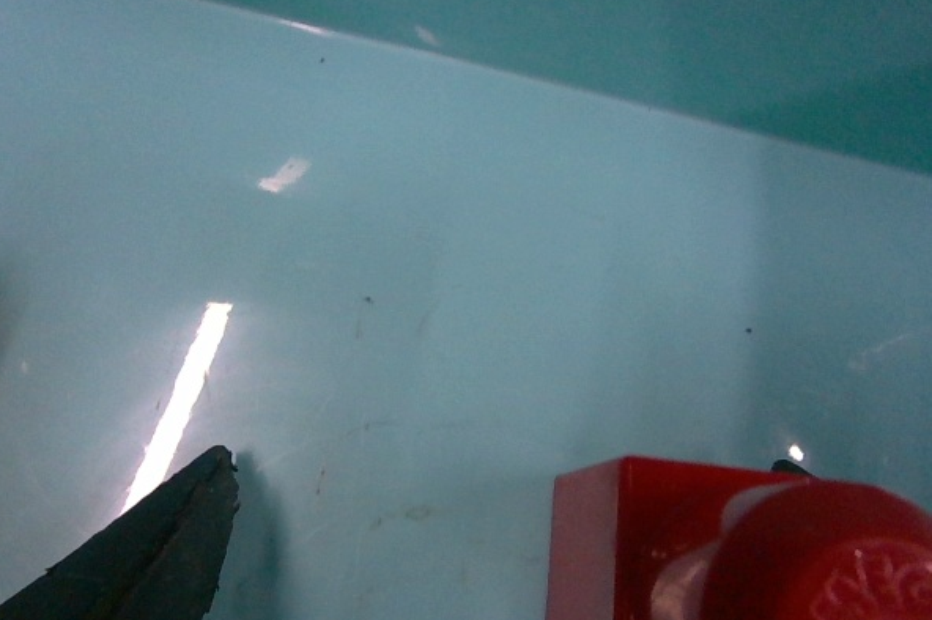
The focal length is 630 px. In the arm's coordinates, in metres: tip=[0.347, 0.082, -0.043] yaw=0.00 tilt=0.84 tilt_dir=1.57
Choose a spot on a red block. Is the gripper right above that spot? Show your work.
Red block: pixel (743, 584)
Spot straight below the gripper: (492, 476)
Offset right in the image ≈ 0.019 m
Offset up in the image ≈ -0.013 m
Image right, in the arm's axes = (cos(yaw), sin(yaw)) = (cos(0.00), sin(0.00)) = (1.000, 0.000)
Image up, in the arm's axes = (-sin(yaw), cos(yaw)) = (0.000, 1.000)
Move = offset right * image right + offset up * image up = 0.019 * (1.000, 0.000) + (-0.013) * (0.000, 1.000) = (0.019, -0.013) m
New position = tip + move = (0.347, 0.082) + (0.019, -0.013) = (0.366, 0.069) m
Length of the move = sqrt(0.019^2 + (-0.013)^2) = 0.023 m
Lined up (within 0.02 m)? 0.023 >= 0.02, so no
